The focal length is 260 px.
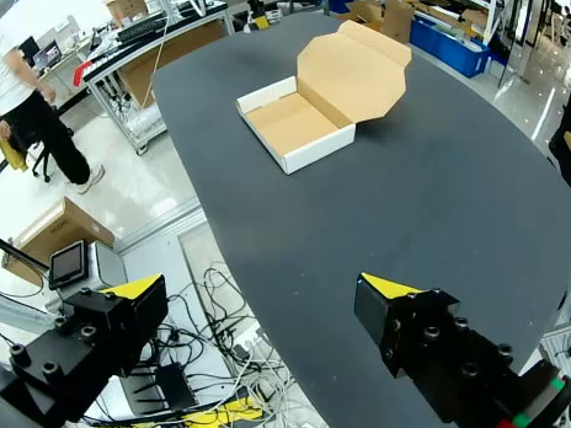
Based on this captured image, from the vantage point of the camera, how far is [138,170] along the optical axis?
1517 mm

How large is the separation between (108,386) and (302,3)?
3651 mm

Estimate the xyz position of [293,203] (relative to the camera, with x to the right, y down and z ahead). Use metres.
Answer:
(0.012, -0.016, 0.393)

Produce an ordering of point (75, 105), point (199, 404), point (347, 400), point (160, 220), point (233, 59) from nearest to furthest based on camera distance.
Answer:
point (347, 400) → point (233, 59) → point (199, 404) → point (160, 220) → point (75, 105)

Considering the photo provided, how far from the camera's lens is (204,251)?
1152mm

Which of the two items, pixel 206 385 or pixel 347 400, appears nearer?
pixel 347 400

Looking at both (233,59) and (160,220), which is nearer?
(233,59)

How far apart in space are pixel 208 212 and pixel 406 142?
1.217ft

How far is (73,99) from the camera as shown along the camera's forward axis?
88.66 inches

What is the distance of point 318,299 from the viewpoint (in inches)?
12.62

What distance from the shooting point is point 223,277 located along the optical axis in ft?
3.55

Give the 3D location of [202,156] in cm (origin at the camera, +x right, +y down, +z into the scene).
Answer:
(-15.7, -10.7, 46.5)

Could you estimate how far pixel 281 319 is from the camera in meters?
0.31

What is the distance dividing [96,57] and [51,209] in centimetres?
94.2

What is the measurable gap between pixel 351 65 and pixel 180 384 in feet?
3.80

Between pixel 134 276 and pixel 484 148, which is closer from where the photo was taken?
pixel 484 148

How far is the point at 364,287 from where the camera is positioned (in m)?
0.11

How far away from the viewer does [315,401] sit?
0.26 m

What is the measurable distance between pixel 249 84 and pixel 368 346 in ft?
1.94

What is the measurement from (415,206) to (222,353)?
0.87 metres

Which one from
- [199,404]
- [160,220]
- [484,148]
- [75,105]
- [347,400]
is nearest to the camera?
[347,400]

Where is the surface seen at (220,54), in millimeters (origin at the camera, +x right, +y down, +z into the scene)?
(-197, -498, 685)

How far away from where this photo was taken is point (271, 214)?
389mm
